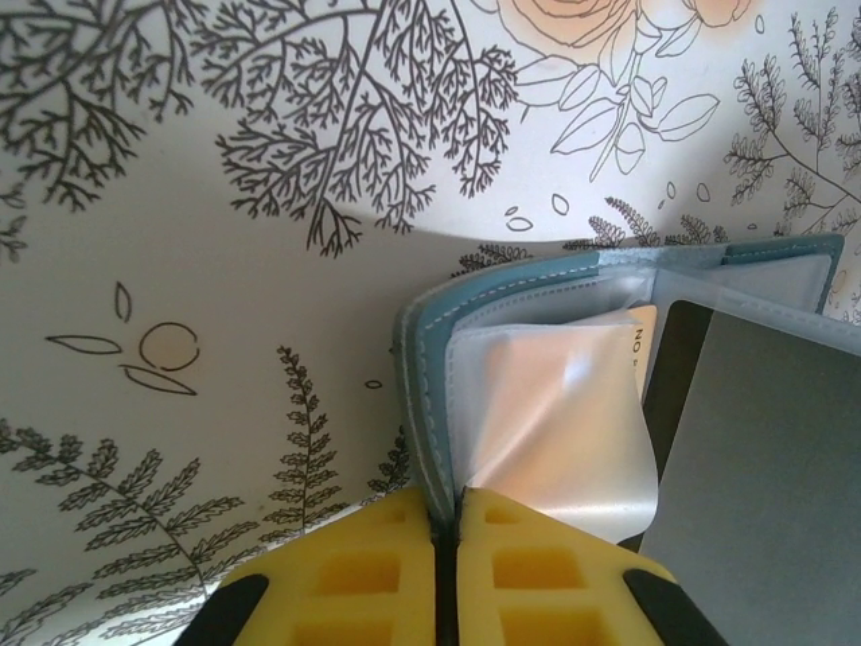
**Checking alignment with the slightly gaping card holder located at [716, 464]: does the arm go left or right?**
Right

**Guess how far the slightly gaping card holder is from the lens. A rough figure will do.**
113mm

